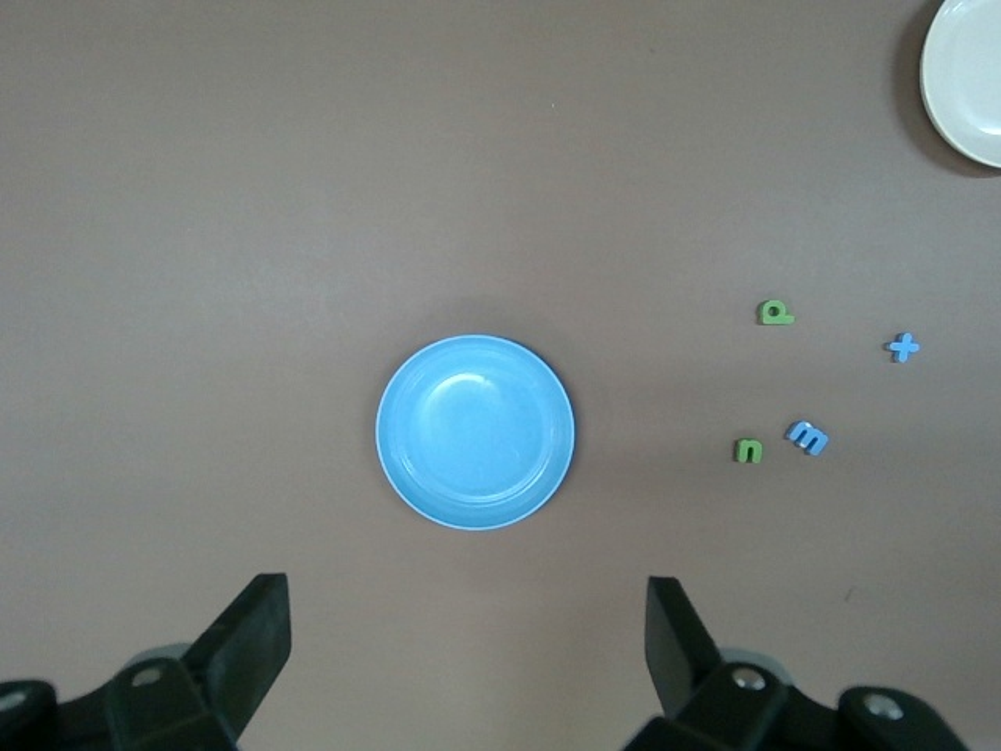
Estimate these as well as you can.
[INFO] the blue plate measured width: 20.0 centimeters
